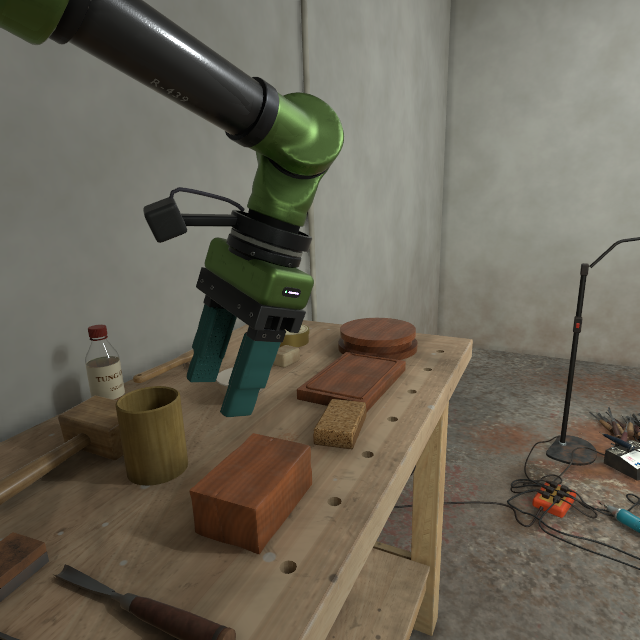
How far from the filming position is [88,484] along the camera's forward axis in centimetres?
67.4

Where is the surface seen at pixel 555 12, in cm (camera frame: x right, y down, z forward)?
(142.0, -185.4, 291.7)

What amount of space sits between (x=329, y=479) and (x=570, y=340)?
3.21 meters

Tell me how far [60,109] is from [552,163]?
3.09 metres

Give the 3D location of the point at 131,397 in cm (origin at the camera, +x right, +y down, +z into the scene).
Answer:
(-27.2, 11.2, 69.9)

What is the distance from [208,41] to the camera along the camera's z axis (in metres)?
1.15

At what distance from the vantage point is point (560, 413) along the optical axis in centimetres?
265.2

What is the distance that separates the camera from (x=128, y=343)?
1020mm

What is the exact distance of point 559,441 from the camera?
91.97 inches

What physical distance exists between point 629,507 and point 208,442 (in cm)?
187.5

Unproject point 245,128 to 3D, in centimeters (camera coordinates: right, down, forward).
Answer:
(-5.2, -13.3, 33.6)

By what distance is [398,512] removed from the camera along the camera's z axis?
1914mm

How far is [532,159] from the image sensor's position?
3.18m

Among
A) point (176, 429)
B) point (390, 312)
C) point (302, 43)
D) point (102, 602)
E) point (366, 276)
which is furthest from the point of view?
point (390, 312)

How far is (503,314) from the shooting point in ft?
11.56

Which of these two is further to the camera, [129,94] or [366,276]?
[366,276]

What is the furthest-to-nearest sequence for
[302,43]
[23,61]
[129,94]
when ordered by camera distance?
[302,43] → [129,94] → [23,61]

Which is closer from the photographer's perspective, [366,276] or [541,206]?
[366,276]

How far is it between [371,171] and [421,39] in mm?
1044

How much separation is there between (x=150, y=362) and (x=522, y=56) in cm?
311.5

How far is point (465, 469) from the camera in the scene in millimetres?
2178

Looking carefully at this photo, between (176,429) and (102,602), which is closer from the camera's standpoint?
(102,602)

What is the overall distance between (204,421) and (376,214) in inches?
65.73
